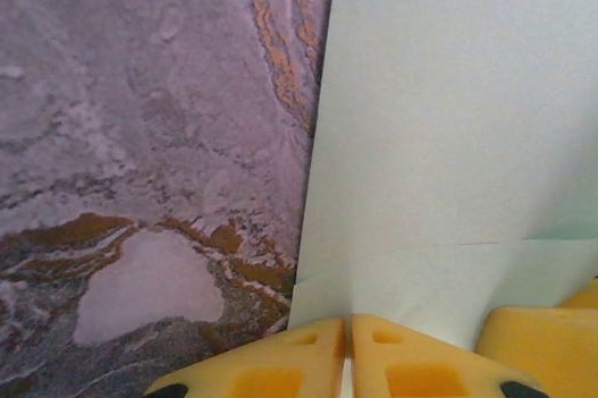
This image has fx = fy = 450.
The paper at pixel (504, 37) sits 7 cm from the gripper's fingertips.
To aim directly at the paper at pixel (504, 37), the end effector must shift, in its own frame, up.
